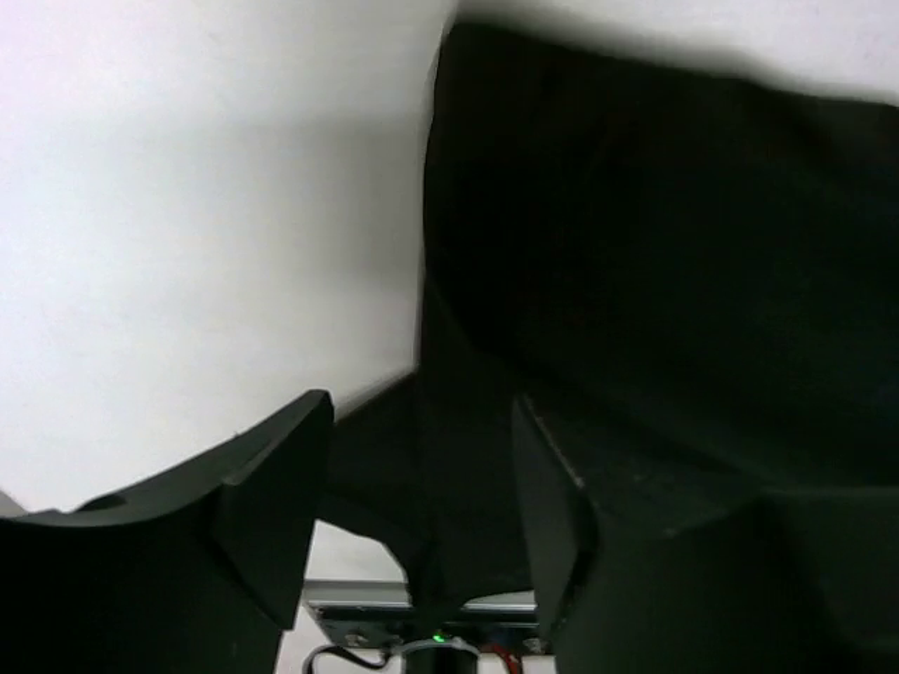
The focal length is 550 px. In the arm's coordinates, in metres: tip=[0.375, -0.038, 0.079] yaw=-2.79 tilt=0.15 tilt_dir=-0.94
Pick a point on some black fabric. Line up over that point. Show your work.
Black fabric: pixel (632, 253)
Going straight down, the gripper lands at: (432, 270)
Gap right in the image ≈ 0.067 m
Gap up in the image ≈ 0.011 m
Image right, in the arm's axes = (cos(yaw), sin(yaw)) = (cos(-2.79), sin(-2.79)) = (-0.939, -0.344)
Image up, in the arm's axes = (-sin(yaw), cos(yaw)) = (0.344, -0.939)
Move = gap right × image right + gap up × image up = 0.067 × (-0.939, -0.344) + 0.011 × (0.344, -0.939) = (-0.059, -0.033) m
New position = tip + move = (0.375, -0.038) + (-0.059, -0.033) = (0.316, -0.071) m
Distance to move = √((-0.059)² + (-0.033)²) = 0.068 m
Lined up to begin with (within 0.02 m)? 0.068 ≥ 0.02, so no
